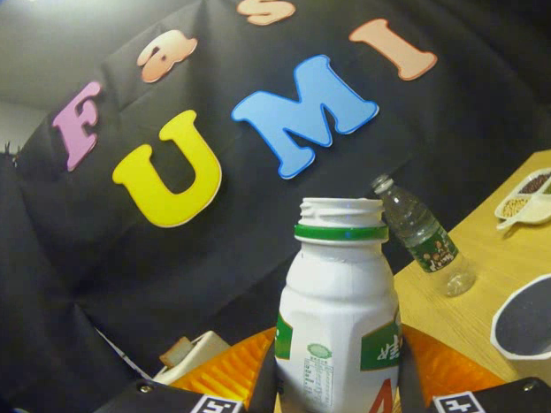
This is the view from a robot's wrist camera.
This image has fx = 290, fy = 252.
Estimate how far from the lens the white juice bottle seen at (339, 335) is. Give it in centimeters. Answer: 9.0 centimeters.
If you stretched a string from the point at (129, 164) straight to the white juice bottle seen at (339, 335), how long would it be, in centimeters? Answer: 90.8 centimeters.
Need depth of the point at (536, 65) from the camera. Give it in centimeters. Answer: 53.1 centimeters.
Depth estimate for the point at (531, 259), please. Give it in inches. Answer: 9.9 inches.
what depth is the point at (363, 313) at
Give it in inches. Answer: 3.6 inches.
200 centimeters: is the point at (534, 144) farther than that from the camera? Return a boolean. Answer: False
